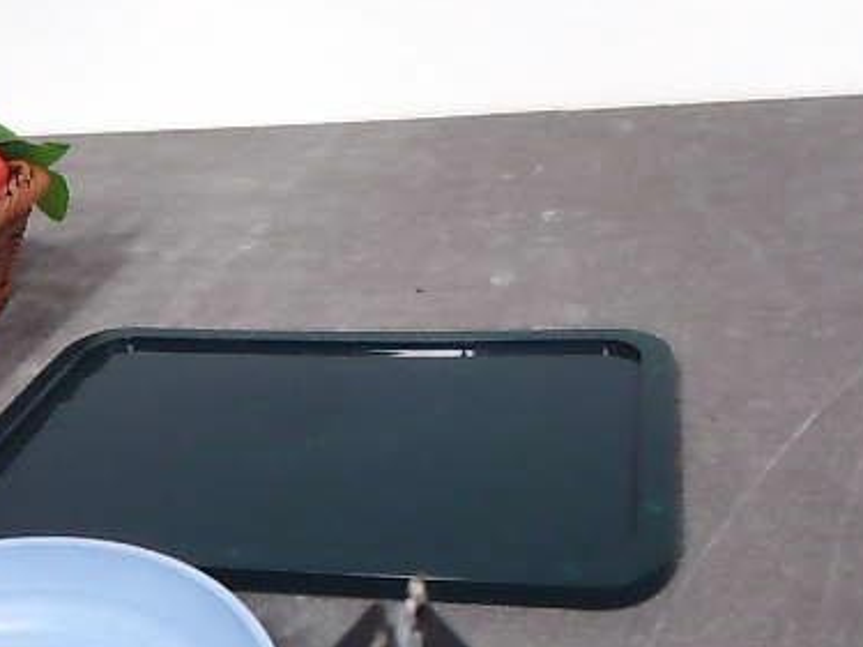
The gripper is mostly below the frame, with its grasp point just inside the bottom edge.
* **the dark tray @ (337, 459) forward separation from the jaw tips along the tool axis:** 23.9 cm
* **sideways offset of the dark tray @ (337, 459) from fingertips:** 2.2 cm left
